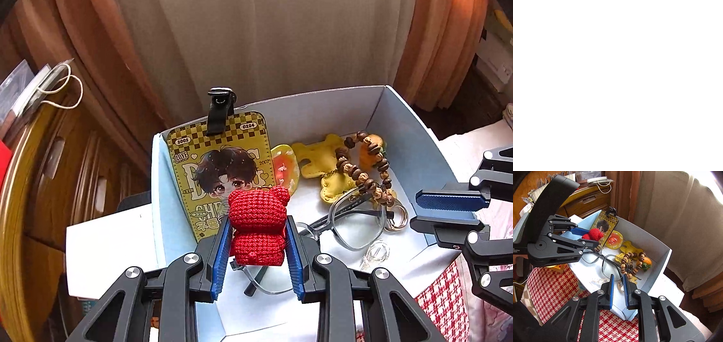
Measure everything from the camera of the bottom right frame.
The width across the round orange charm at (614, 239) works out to 3.6 cm.
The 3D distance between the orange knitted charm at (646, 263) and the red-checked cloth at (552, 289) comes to 37.4 cm.
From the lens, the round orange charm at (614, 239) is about 20.0 cm away.
